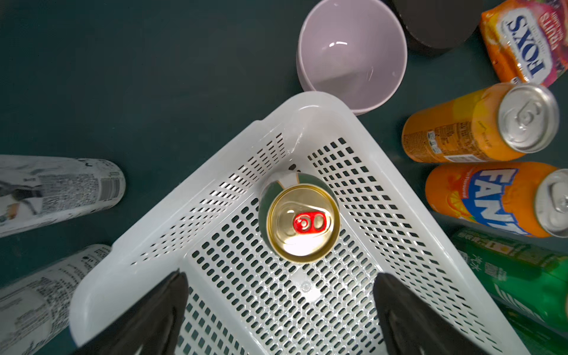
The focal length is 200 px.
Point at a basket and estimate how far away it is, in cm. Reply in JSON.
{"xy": [265, 305], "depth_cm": 25.5}
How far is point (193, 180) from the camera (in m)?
0.148
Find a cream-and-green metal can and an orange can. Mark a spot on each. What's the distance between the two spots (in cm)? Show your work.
Cream-and-green metal can: at (298, 210), depth ≈ 14.2 cm
Orange can: at (500, 123), depth ≈ 15.3 cm
Difference across the image ≈ 16.8 cm
Depth difference = 15.3 - 14.2 = 1.1 cm
Total distance = sqrt(difference across the image^2 + depth difference^2) = sqrt(16.8^2 + 1.1^2) = 16.8 cm
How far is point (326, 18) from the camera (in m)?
0.203
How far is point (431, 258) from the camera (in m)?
0.174
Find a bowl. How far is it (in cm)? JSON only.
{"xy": [352, 53], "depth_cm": 22.9}
